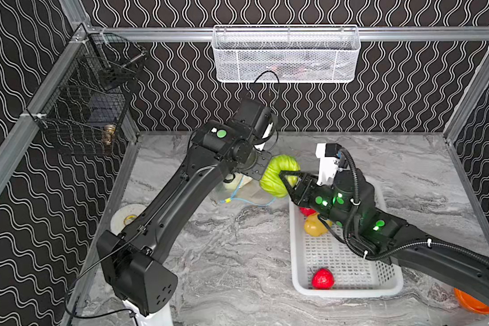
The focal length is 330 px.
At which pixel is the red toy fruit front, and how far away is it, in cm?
(322, 279), 82.9 cm
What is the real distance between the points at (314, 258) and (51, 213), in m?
0.682
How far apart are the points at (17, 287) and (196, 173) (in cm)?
53.1
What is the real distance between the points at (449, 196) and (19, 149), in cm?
114.8
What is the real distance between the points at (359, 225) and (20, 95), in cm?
75.4
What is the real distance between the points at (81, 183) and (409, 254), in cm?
87.7
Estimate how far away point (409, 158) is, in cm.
116.5
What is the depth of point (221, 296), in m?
0.865
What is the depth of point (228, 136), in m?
0.535
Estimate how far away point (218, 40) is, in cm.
94.1
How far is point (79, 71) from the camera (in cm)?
95.2
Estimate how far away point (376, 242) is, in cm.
57.6
